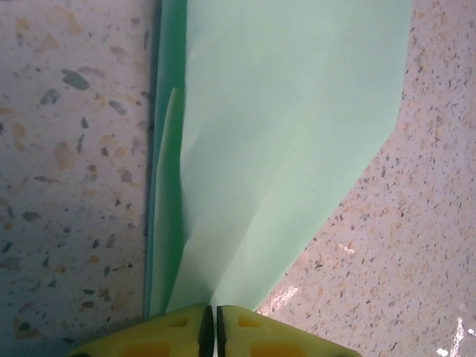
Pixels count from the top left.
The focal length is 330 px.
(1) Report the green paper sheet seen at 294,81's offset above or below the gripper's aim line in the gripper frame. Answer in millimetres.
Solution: 61 up
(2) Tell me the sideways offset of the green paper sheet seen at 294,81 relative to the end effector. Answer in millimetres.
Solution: 23 right
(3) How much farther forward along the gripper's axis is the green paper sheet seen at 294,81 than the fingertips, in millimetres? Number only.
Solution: 31
